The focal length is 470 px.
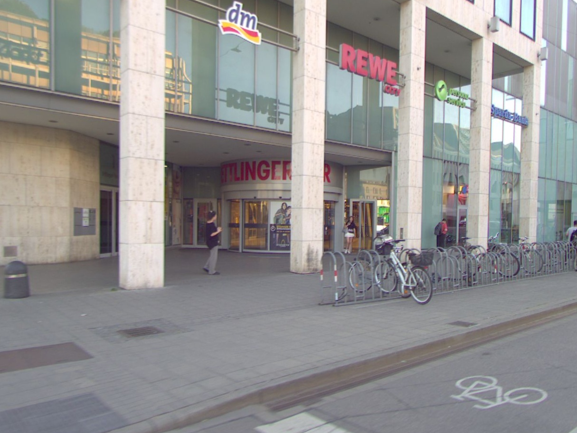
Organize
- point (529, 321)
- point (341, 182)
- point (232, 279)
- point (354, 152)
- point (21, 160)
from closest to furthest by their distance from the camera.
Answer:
1. point (529, 321)
2. point (232, 279)
3. point (21, 160)
4. point (354, 152)
5. point (341, 182)

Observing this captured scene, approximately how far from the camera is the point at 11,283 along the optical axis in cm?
895

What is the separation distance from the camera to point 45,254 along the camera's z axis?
1470cm

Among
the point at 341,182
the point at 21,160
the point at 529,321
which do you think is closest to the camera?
the point at 529,321

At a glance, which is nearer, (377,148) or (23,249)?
(23,249)

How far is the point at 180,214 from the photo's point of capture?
24845 mm

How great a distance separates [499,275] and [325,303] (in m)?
5.65

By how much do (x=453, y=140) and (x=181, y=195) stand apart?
14469mm

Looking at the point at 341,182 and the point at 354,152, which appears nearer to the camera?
the point at 354,152

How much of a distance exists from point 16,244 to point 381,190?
1556cm

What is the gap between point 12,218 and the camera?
555 inches

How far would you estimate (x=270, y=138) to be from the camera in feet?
57.1

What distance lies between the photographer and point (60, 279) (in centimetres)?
1132

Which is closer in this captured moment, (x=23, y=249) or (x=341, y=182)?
(x=23, y=249)

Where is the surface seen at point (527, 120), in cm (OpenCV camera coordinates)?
(1155, -447, 2310)

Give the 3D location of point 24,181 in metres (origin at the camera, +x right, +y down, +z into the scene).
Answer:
(-8.02, -1.03, 14.30)

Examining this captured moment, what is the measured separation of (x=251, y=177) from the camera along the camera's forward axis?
831 inches

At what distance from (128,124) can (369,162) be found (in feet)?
48.5

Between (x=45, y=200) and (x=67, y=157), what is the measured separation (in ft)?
4.96

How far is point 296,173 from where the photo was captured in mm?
13736

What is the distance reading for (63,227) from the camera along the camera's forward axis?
15.1 meters

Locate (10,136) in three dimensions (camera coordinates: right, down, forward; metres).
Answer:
(-8.29, -2.28, 14.05)

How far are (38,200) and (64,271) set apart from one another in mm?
3008
